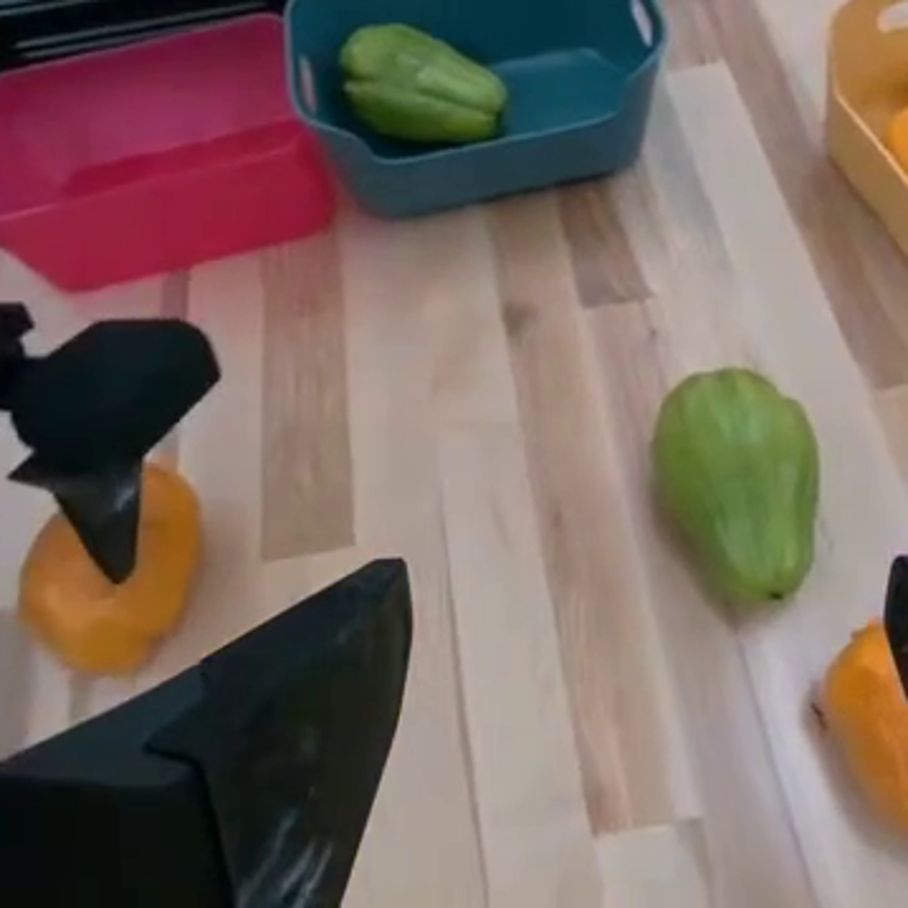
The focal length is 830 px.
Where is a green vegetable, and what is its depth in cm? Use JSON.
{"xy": [426, 97], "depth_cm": 47.7}
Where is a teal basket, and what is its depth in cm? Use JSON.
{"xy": [572, 49], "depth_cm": 53.7}
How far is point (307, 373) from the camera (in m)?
0.445
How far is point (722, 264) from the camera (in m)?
0.462
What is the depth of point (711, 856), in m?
0.319
